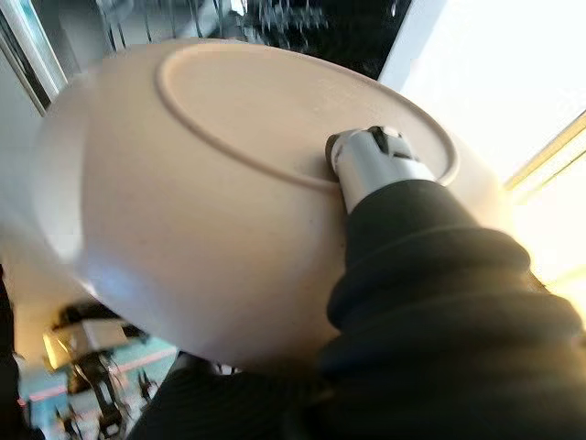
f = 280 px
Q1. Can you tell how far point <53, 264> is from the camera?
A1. 137.5 centimeters

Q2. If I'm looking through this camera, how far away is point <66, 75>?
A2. 39.6 centimeters

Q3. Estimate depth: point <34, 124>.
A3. 85.7 centimeters

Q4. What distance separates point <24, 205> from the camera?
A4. 107.1 centimeters

